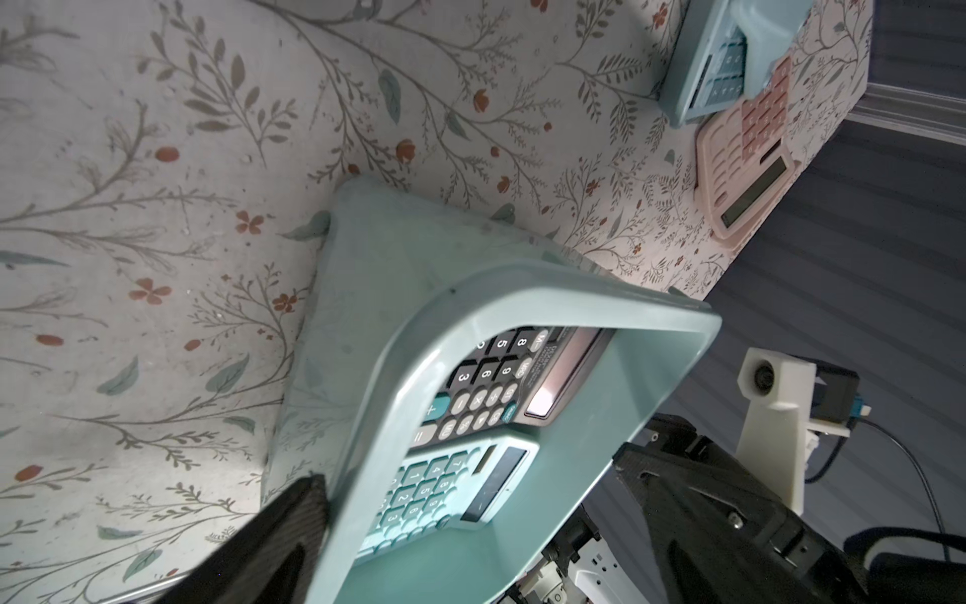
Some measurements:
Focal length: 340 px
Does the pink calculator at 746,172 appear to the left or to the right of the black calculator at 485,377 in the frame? right
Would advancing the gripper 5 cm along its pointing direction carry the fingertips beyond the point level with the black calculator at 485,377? nope
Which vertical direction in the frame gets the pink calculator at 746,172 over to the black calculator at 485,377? down
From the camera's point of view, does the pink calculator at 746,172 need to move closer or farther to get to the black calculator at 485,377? closer
